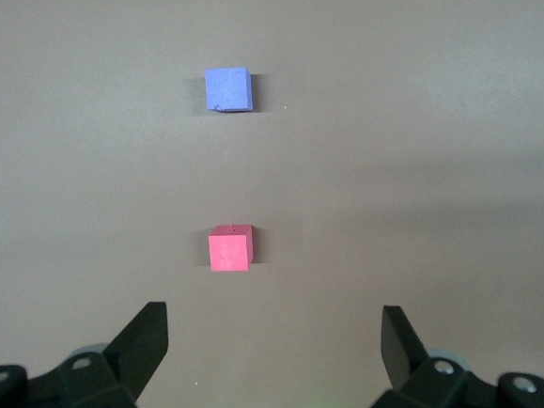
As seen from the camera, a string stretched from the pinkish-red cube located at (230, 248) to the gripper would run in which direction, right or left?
Right
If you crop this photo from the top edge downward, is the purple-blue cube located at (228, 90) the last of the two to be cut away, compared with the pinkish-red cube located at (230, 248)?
No
